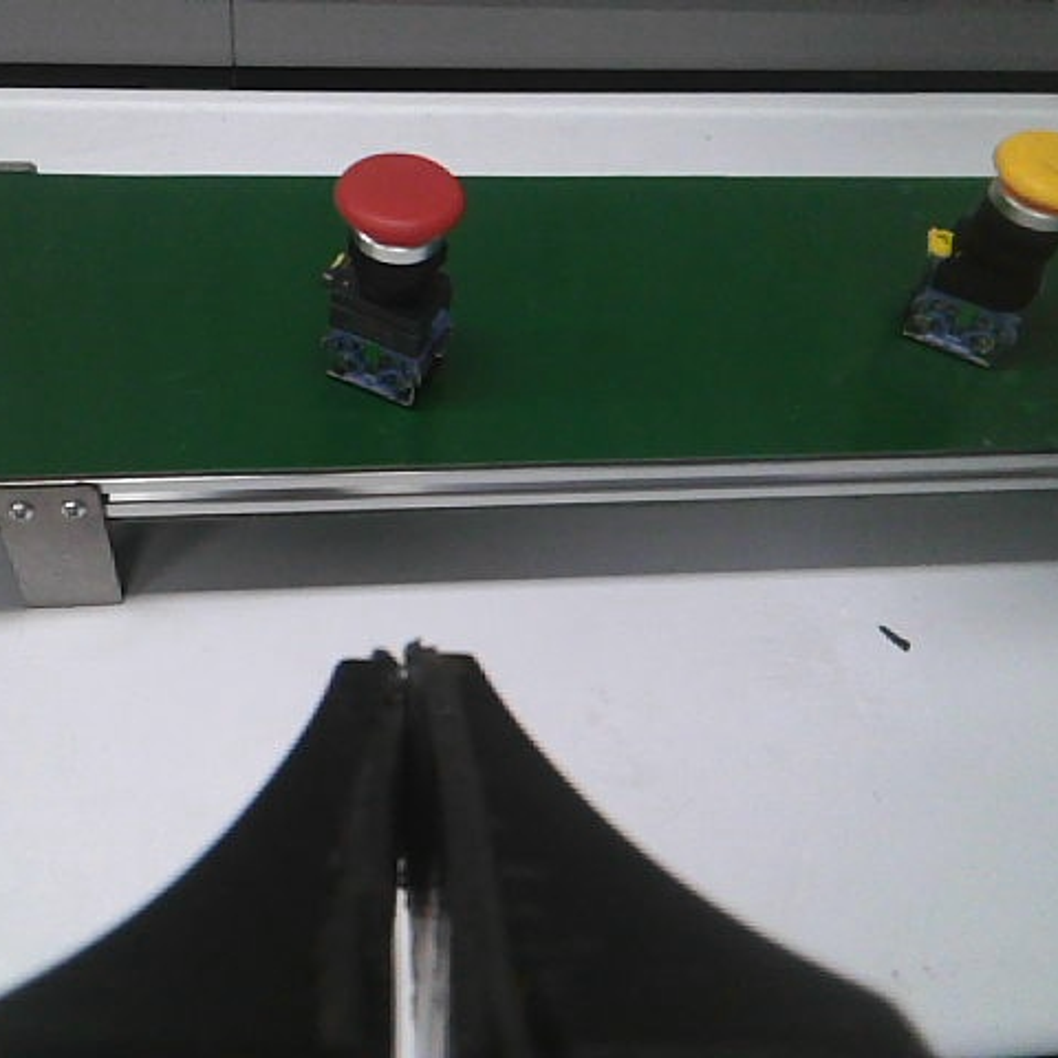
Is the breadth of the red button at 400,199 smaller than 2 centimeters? no
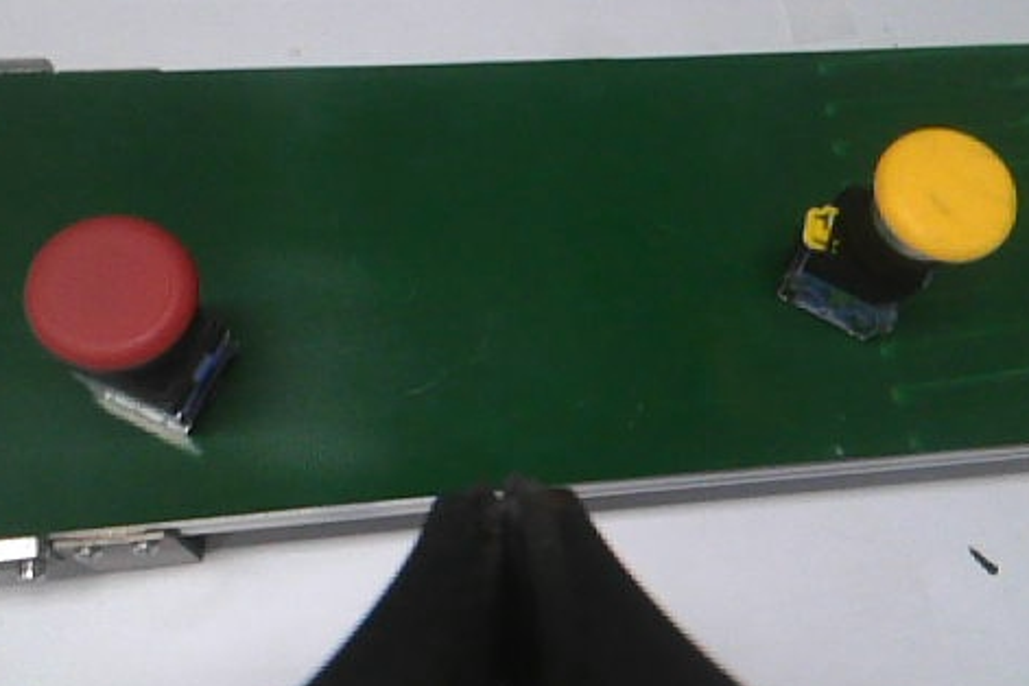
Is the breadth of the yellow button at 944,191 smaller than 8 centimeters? yes
